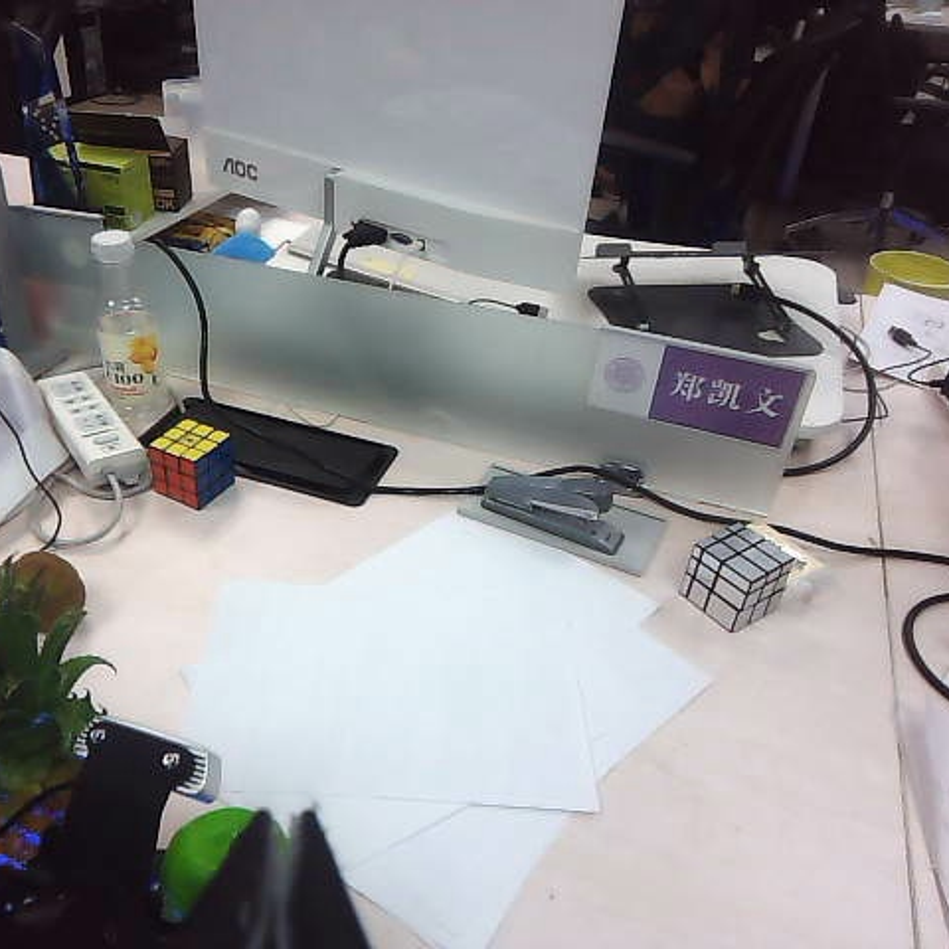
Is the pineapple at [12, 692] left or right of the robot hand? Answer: left
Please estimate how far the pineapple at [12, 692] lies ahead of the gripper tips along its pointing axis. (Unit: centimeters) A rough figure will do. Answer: around 26 cm
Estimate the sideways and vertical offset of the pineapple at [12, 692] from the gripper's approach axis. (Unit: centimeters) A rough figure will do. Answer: 18 cm left, 25 cm down
